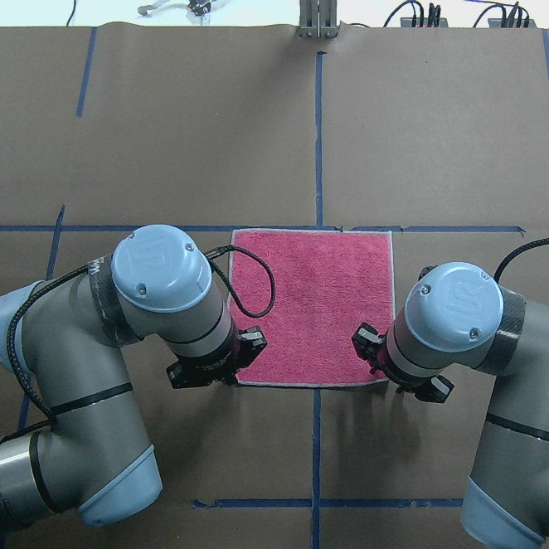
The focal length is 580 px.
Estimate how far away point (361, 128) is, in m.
0.969
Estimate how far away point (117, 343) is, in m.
0.529
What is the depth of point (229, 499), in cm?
75.7
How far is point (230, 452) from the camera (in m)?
0.780
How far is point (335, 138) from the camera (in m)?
0.957
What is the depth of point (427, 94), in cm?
98.8
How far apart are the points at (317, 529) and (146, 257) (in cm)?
44.1
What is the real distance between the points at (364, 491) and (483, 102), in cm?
66.2
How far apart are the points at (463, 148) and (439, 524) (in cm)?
58.0
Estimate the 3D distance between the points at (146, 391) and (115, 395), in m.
0.305
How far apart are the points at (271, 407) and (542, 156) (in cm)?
59.3
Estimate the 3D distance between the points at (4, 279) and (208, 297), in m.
0.488
